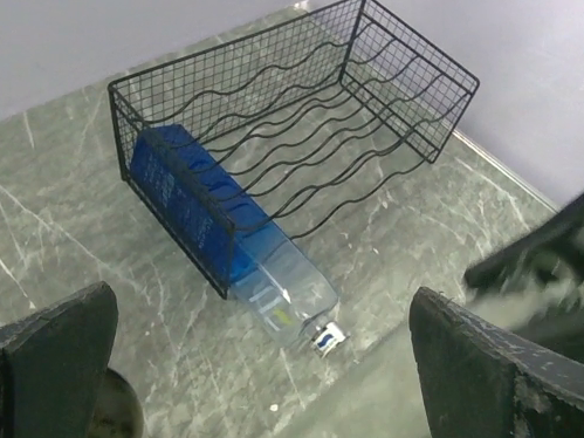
1. Which is further off, point column 187, row 216 or point column 231, row 152? Reply in plain English.
As for point column 187, row 216 and point column 231, row 152, the farther away is point column 231, row 152.
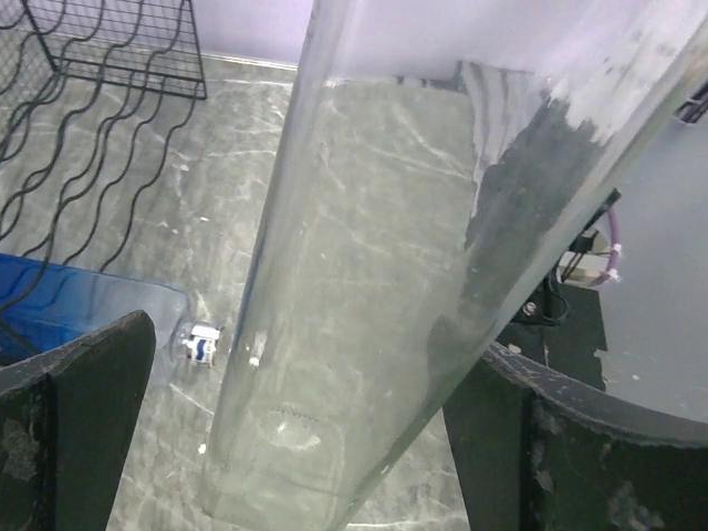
2. Which is further off, point column 551, row 472 or point column 127, row 273? Reply in plain English.
As for point column 551, row 472 and point column 127, row 273, the farther away is point column 127, row 273.
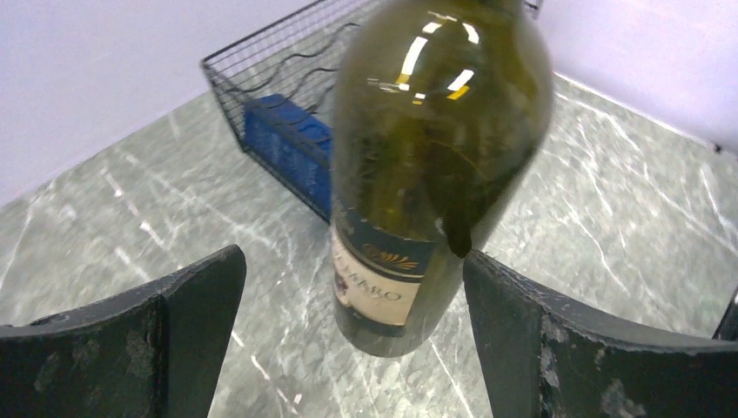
3. Which is further off, point column 576, row 326 or point column 668, row 155? Reply in plain English.
As for point column 576, row 326 and point column 668, row 155, the farther away is point column 668, row 155.
